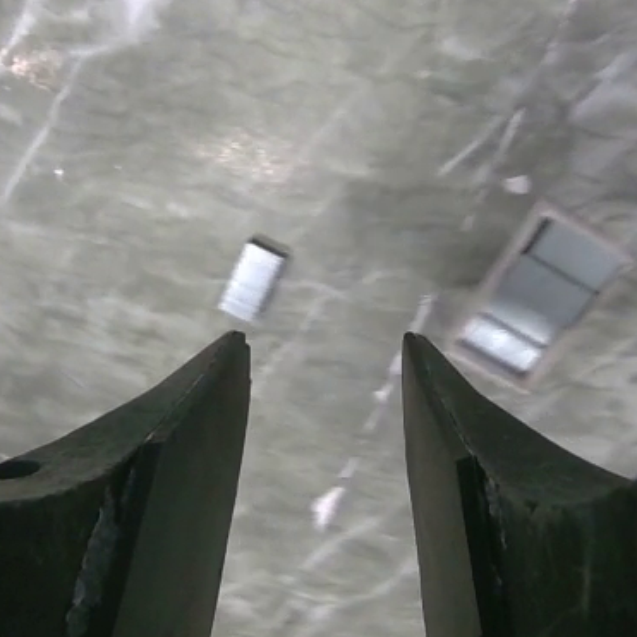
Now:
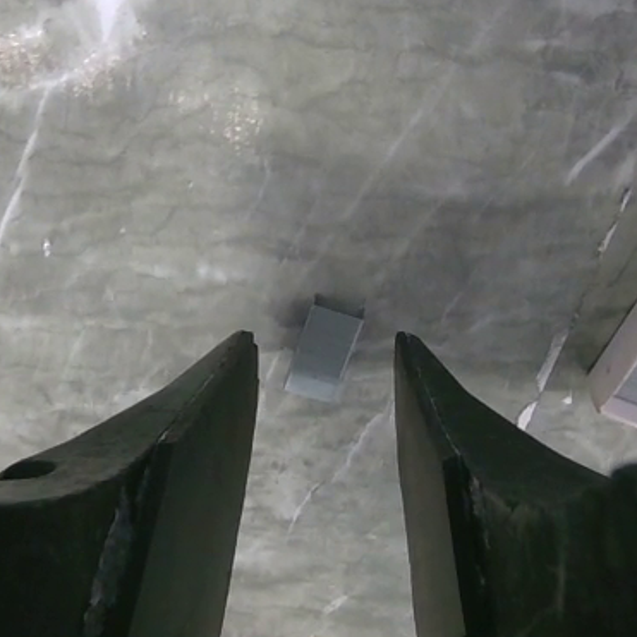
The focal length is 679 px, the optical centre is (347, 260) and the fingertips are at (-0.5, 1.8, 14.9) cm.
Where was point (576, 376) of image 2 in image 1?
[438, 329]
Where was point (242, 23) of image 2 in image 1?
[226, 30]
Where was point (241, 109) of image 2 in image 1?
[216, 90]
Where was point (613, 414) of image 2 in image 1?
[460, 358]
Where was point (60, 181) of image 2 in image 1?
[79, 123]
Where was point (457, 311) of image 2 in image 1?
[355, 265]
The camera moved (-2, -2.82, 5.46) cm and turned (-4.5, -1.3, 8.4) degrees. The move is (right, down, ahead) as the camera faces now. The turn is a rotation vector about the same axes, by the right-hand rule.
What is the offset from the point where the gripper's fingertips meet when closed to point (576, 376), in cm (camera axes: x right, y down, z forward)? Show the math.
In image 1: (438, 329)
Lens distortion: small
With the camera's turn undone = (438, 329) rotated by (4.5, 1.3, -8.4) degrees = (458, 261)
Shift in x = 458 - 576 = -118 px
Pixels from centre = 458 - 347 = 111 px
Depth = (focal length × move right - pixels from centre × move ahead) / shift = (679 × (-2) - 111 × 5.46) / (-118) = (-1358 - 606.06) / (-118) = -1964.06 / (-118) = 16.6 cm
Right of the camera = (x - centre x) × depth / focal length = (576 - 347) × 16.6 / 679 = 5.6 cm
Down from the camera = (y - centre y) × depth / focal length = (376 - 260) × 16.6 / 679 = 2.8 cm
Offset = (right, down, depth) - fingertips = (5.6, 2.8, 16.6) - (-0.5, 1.8, 14.9) = (6.1, 1.0, 1.7) cm
Would closing now pinch that exact spot? no
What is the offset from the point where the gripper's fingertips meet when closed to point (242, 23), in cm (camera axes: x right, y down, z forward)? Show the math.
In image 1: (226, 30)
Lens distortion: small
With the camera's turn undone = (226, 30) rotated by (4.5, 1.3, -8.4) degrees = (201, -10)
Shift in x = 201 - 242 = -41 px
Pixels from centre = 201 - 347 = -146 px
Depth = (focal length × move right - pixels from centre × move ahead) / shift = (679 × (-2) - (-146) × 5.46) / (-41) = (-1358 - (-797.16)) / (-41) = -560.84 / (-41) = 13.7 cm
Right of the camera = (x - centre x) × depth / focal length = (242 - 347) × 13.7 / 679 = -2.1 cm
Down from the camera = (y - centre y) × depth / focal length = (23 - 260) × 13.7 / 679 = -4.8 cm
Offset = (right, down, depth) - fingertips = (-2.1, -4.8, 13.7) - (-0.5, 1.8, 14.9) = (-1.6, -6.6, -1.2) cm
Would closing now pinch that exact spot? no
